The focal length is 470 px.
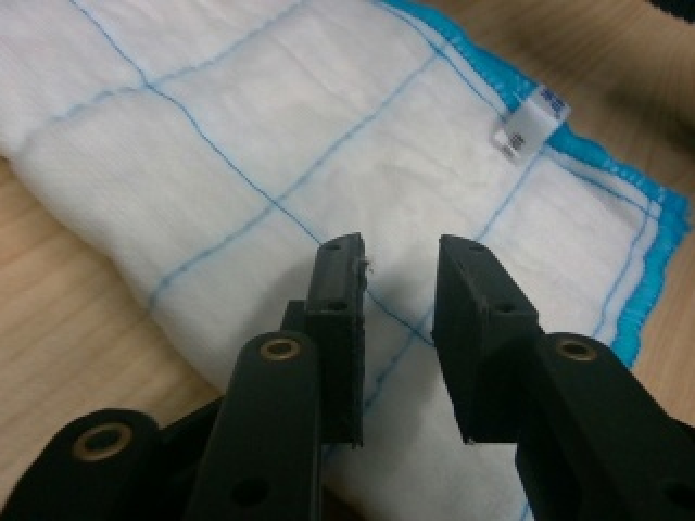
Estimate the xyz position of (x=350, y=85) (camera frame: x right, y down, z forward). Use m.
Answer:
(0.001, -0.057, 0.154)

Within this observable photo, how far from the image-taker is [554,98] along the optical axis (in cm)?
14.8

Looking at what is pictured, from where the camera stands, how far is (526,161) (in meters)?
0.154

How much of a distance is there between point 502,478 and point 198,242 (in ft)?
0.287

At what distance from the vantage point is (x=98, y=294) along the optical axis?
0.104m

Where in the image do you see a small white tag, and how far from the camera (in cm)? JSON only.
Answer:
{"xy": [528, 120], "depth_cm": 14.7}

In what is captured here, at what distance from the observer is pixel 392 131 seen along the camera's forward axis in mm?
149

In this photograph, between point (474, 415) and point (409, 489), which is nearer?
point (474, 415)

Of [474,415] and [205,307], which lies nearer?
[474,415]

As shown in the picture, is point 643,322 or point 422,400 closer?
point 422,400

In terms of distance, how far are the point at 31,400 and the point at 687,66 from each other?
278mm

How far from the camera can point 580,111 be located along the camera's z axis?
0.584 feet

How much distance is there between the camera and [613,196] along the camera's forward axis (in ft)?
0.513

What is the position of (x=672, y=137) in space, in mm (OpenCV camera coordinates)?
(130, -49, 184)

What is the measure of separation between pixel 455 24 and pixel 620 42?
3.73 inches

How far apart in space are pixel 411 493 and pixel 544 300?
0.065m

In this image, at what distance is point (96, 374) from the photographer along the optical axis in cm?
9.6

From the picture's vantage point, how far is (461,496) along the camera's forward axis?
10.1 centimetres
